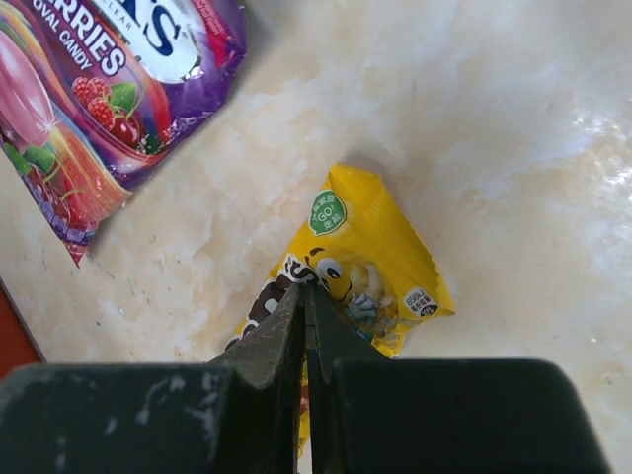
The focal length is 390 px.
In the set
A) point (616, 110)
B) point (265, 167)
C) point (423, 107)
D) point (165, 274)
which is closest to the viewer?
point (616, 110)

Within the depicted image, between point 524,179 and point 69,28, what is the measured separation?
18.5 centimetres

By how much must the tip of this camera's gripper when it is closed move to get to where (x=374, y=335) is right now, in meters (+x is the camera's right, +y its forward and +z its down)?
(0.023, -0.020, 0.011)

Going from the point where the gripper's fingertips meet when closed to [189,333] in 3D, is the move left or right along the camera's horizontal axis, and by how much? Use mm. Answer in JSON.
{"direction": "left", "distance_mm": 62}

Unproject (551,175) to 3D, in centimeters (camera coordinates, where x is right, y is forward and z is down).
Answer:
(7.1, 11.5, -2.0)

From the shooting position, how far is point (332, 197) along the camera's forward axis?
5.07 inches

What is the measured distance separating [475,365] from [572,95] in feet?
0.354

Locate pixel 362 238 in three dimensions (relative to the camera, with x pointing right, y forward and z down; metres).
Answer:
(0.015, 0.123, -0.001)

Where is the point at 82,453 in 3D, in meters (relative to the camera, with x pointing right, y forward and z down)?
(-0.018, 0.029, 0.016)

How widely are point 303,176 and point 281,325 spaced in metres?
0.070

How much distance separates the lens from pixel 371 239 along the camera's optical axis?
0.122 m

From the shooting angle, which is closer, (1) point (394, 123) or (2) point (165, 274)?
(1) point (394, 123)

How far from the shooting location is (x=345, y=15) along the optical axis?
0.131 metres

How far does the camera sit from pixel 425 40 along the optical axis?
12.2 cm

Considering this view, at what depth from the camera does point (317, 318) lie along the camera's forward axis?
0.340 ft

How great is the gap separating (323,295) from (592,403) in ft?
0.305

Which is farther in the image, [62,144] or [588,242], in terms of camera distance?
[62,144]

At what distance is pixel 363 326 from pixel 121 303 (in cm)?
15.5

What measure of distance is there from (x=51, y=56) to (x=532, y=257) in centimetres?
20.4

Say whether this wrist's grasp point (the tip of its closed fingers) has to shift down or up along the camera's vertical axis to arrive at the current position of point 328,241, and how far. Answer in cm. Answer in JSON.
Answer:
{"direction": "up", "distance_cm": 2.0}

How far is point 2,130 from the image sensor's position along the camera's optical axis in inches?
7.27

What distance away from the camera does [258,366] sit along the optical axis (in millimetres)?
73

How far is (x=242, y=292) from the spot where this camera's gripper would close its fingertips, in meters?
0.041

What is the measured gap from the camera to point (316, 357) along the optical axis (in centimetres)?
7.9

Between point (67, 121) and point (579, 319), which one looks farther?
point (67, 121)

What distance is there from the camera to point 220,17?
133 mm

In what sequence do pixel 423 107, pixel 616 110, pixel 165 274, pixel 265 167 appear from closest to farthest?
1. pixel 616 110
2. pixel 423 107
3. pixel 265 167
4. pixel 165 274
